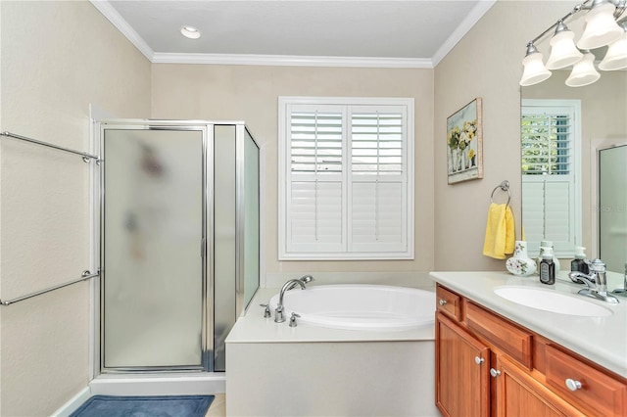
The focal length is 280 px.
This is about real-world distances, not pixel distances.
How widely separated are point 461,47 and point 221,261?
92.8 inches

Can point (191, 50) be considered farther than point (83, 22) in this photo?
Yes

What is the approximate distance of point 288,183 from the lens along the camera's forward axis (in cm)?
253

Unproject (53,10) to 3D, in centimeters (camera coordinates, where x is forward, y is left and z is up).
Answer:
(149, 139, 106)

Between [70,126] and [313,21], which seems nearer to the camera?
[70,126]

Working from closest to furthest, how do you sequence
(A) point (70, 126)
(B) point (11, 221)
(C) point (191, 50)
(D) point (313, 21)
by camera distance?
(B) point (11, 221), (A) point (70, 126), (D) point (313, 21), (C) point (191, 50)

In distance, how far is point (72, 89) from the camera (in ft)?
5.37

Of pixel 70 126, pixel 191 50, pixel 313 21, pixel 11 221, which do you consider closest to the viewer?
pixel 11 221

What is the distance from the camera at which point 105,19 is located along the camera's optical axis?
74.6 inches

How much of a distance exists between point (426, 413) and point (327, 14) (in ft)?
8.46

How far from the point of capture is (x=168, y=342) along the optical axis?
1.90 m

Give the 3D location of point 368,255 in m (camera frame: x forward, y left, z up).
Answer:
(2.56, -0.51, -0.44)

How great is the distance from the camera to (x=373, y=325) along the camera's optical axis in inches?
64.4

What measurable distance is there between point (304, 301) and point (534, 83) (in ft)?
6.89

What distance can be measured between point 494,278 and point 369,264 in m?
1.27

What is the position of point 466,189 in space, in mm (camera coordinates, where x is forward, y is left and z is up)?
(2047, -1126, 140)

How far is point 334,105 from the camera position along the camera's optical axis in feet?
8.35

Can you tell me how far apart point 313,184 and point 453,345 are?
1.62 m

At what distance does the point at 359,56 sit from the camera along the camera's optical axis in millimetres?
2484

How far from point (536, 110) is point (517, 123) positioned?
15 centimetres

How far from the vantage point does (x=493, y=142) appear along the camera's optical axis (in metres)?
1.74

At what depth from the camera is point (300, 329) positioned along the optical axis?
1.65 metres

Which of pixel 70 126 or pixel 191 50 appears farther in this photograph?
pixel 191 50
